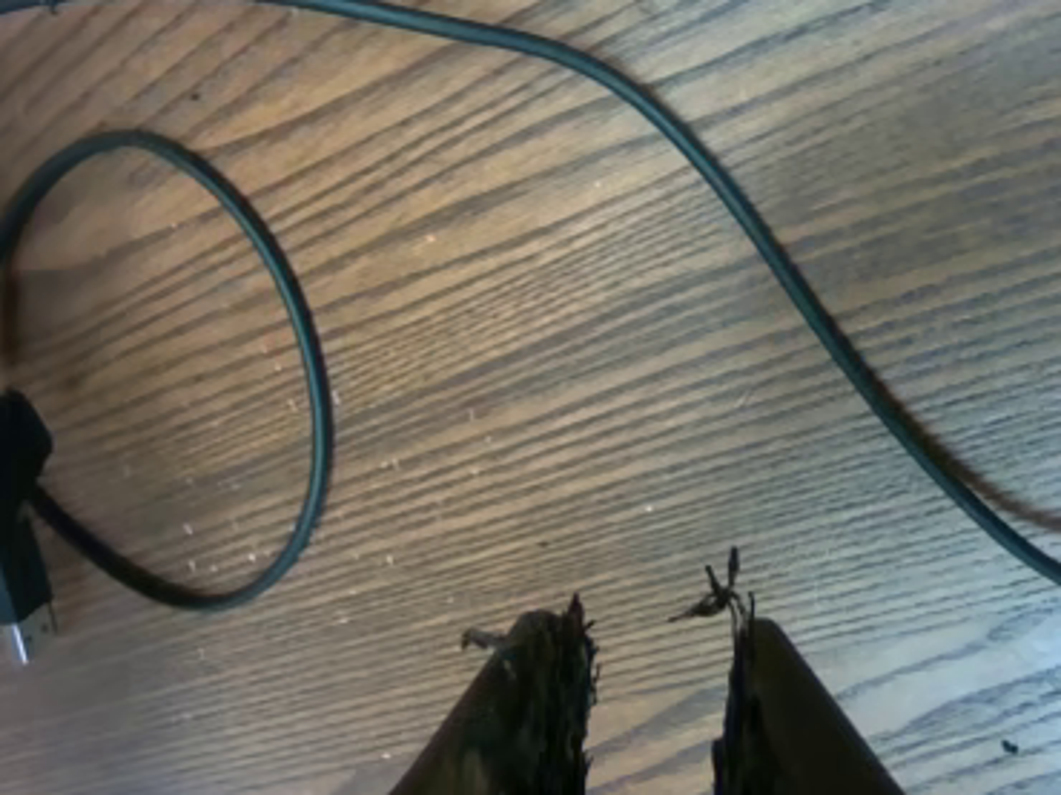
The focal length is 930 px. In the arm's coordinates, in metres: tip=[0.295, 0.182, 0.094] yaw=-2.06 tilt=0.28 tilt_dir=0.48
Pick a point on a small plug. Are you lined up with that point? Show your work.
Small plug: pixel (18, 609)
Where the gripper would land: (784, 362)
Offset right in the picture: about -0.206 m
Offset up in the picture: about -0.086 m
Picture right, in the arm's axes = (cos(yaw), sin(yaw)) = (cos(-2.06), sin(-2.06)) = (-0.470, -0.883)
Picture up, in the arm's axes = (-sin(yaw), cos(yaw)) = (0.883, -0.470)
Move = offset right * picture right + offset up * picture up = -0.206 * (-0.470, -0.883) + (-0.086) * (0.883, -0.470) = (0.021, 0.222) m
New position = tip + move = (0.295, 0.182) + (0.021, 0.222) = (0.316, 0.404) m
Distance to move = sqrt(0.021^2 + 0.222^2) = 0.223 m
Lined up (within 0.02 m)? 0.223 >= 0.02, so no
